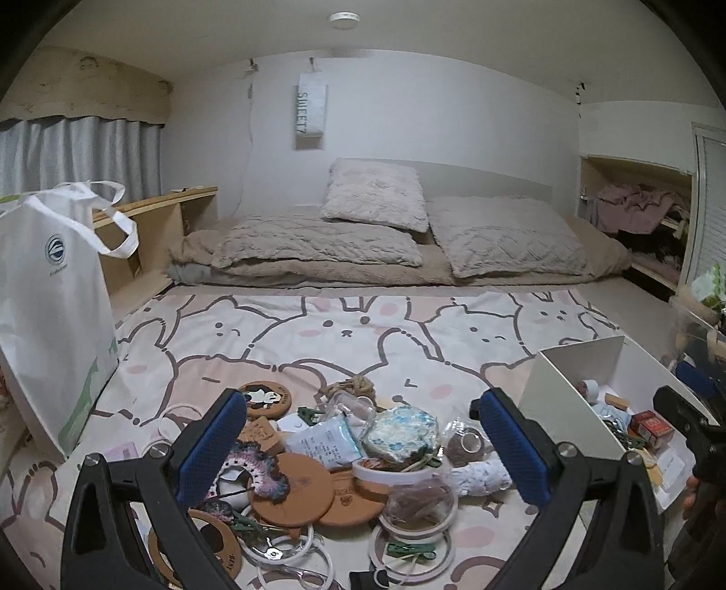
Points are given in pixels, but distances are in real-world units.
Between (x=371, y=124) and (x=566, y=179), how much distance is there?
1.127 m

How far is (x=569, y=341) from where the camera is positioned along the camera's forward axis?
21.32 inches

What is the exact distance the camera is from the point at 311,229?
86.1 centimetres

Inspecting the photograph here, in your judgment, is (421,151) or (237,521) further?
(421,151)

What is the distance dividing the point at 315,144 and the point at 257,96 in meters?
0.370

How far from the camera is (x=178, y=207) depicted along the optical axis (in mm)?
782

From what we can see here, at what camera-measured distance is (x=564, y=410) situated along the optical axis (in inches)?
10.56

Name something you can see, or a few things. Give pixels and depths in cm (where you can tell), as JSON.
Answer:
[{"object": "white tote bag", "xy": [50, 309]}, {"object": "folded duvet", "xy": [318, 248], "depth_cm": 82.4}, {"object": "blue-floral round pouch", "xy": [402, 431], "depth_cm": 34.1}, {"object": "wooden shelf", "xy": [150, 232], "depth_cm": 79.5}, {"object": "white open box", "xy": [574, 370], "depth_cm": 36.7}]

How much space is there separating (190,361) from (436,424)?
455 millimetres

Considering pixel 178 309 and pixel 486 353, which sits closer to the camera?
pixel 486 353

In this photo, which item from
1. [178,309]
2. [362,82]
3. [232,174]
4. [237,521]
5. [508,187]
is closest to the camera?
[237,521]

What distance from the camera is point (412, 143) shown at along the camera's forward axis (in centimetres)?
104.9

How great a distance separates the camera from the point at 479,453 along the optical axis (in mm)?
295

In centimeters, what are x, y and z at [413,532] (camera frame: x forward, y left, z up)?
(20.4, -5.1, -21.5)

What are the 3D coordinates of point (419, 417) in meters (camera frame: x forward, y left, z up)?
(0.354, -0.081, -0.144)

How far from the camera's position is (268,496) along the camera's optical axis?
9.00 inches

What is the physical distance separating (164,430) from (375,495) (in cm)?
31.6

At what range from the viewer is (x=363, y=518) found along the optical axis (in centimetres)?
22.1
